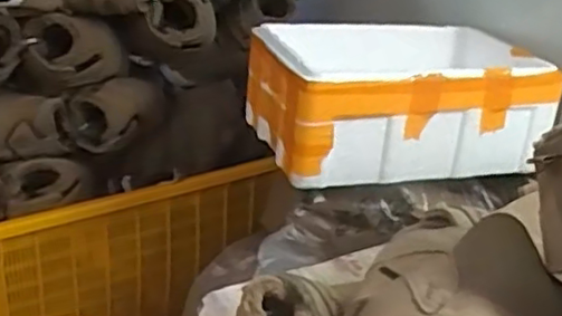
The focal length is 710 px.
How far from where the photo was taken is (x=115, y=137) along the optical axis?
4.089 ft

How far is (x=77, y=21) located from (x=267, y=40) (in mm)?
325

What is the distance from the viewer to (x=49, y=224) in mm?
1258

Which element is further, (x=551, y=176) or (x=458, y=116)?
(x=458, y=116)

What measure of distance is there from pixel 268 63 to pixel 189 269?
2.177 ft

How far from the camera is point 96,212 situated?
1308 millimetres

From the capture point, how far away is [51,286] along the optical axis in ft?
4.514

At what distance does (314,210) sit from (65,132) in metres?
0.479

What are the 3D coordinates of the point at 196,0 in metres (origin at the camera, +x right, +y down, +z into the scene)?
(-0.140, -0.260, 1.167)

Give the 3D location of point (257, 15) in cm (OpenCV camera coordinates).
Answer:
(-4.3, -26.5, 130.9)

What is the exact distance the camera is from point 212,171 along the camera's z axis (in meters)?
1.432

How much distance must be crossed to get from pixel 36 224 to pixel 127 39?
36.9cm

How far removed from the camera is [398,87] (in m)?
0.942

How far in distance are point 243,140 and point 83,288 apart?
43.2 centimetres

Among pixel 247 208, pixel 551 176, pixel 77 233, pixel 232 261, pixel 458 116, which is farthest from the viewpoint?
pixel 247 208

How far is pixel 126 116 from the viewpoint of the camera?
1272mm

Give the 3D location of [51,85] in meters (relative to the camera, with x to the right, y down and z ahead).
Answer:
(-0.405, -0.129, 1.252)

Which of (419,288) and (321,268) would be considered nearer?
(419,288)

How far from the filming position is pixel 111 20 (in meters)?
1.228

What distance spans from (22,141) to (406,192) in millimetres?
665

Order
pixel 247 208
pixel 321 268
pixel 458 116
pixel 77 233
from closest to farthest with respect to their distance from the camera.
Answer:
pixel 321 268 → pixel 458 116 → pixel 77 233 → pixel 247 208

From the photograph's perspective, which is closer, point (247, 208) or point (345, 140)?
point (345, 140)

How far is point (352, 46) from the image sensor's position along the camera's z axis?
3.958 ft
